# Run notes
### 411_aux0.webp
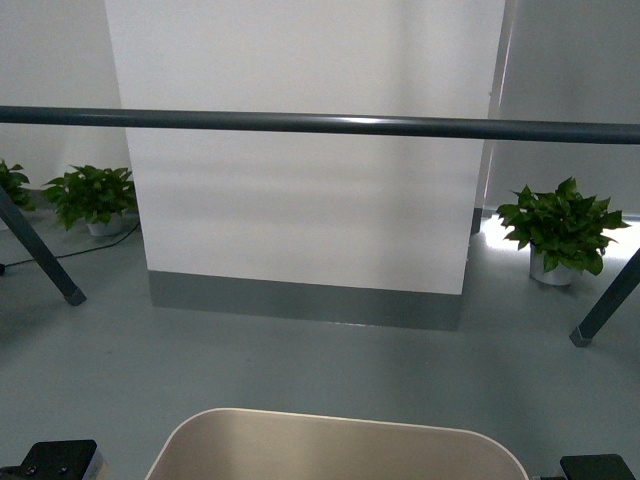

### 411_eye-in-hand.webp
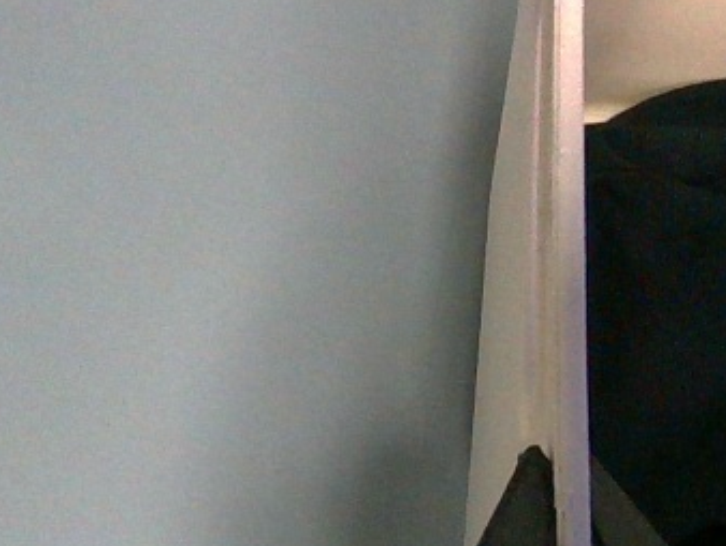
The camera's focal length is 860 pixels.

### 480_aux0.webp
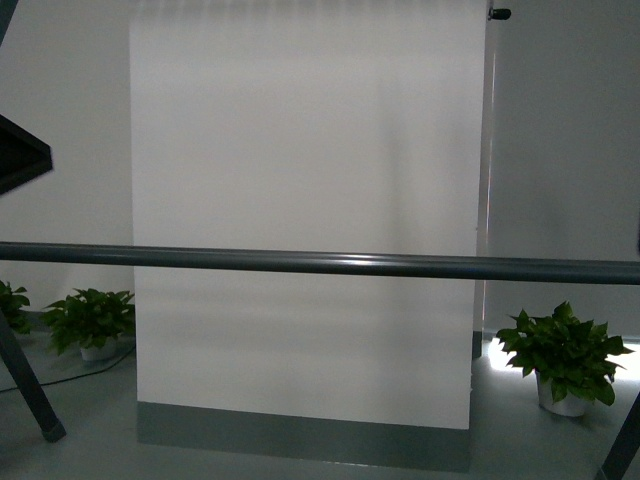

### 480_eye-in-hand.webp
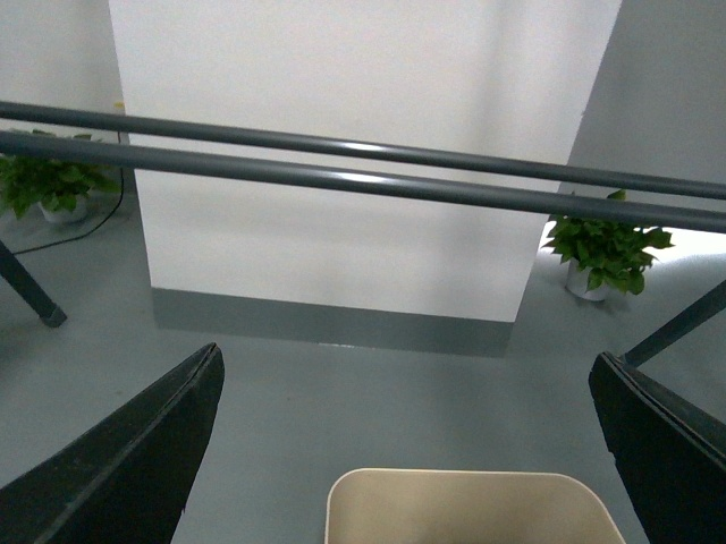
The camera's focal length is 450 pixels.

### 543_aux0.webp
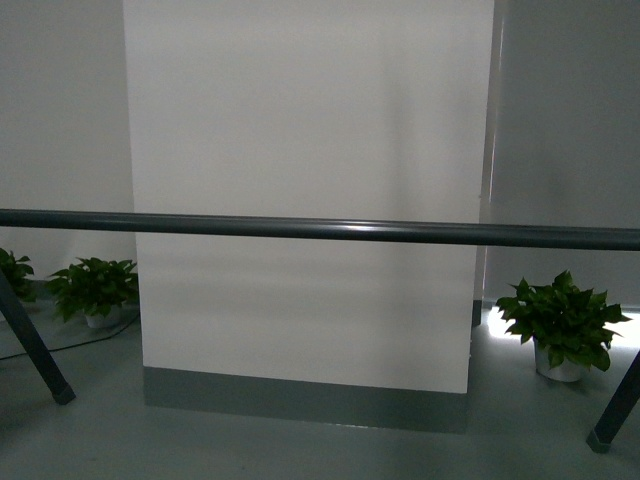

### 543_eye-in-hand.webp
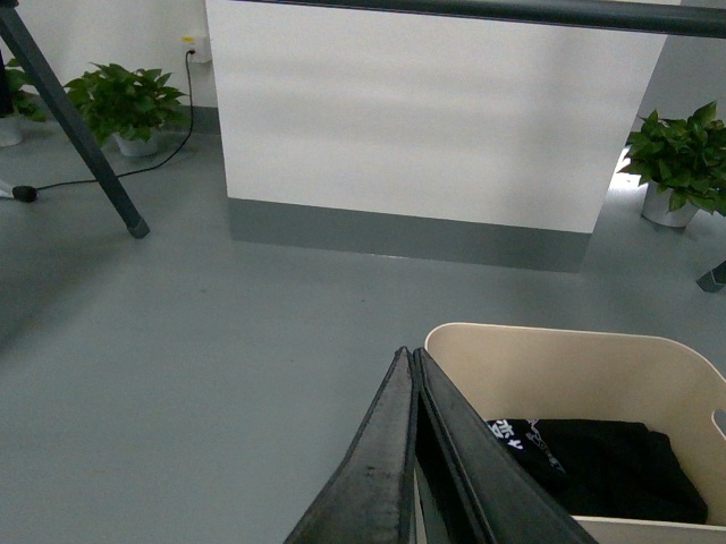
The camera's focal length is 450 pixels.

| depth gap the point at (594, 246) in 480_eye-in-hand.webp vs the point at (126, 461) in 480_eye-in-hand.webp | 138.3cm |
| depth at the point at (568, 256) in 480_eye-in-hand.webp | 148.5cm |
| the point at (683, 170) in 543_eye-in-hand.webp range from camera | 136.6cm |
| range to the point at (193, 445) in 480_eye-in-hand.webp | 8.6cm |
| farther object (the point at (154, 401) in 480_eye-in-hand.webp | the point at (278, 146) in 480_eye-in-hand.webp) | the point at (278, 146) in 480_eye-in-hand.webp |
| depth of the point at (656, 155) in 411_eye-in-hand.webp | 28.4cm |
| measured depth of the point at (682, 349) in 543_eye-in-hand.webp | 59.1cm |
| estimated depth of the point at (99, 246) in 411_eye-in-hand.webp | 32.0cm |
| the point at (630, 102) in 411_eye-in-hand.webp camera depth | 30.5cm |
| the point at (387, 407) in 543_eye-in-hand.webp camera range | 7.7cm |
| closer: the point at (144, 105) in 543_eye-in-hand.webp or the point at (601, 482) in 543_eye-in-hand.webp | the point at (601, 482) in 543_eye-in-hand.webp |
